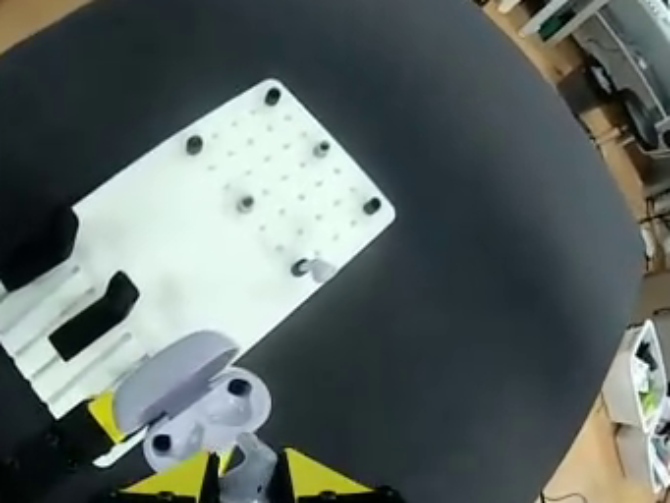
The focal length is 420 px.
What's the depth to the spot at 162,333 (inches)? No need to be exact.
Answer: 10 inches.
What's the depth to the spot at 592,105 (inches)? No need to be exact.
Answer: 63 inches.
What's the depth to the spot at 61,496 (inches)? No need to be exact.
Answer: 8 inches.
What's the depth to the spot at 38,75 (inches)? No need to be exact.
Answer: 10 inches.
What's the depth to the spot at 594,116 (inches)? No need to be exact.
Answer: 72 inches.
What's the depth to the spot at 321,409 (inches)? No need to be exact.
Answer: 11 inches.
